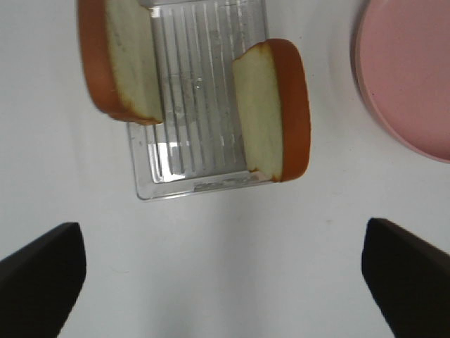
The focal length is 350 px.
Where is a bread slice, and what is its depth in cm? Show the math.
Pixel: (269, 73)
Endpoints: (264, 42), (284, 180)
Size in the image = √((284 − 264)² + (180 − 42)²) = 139 px
Physical size ≈ 9.3 cm
Distance = focal length × physical size / size in the image = 350 × 9.3 / 139 = 23.4 cm
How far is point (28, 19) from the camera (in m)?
0.33
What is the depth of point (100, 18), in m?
0.21
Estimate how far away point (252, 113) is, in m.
0.29
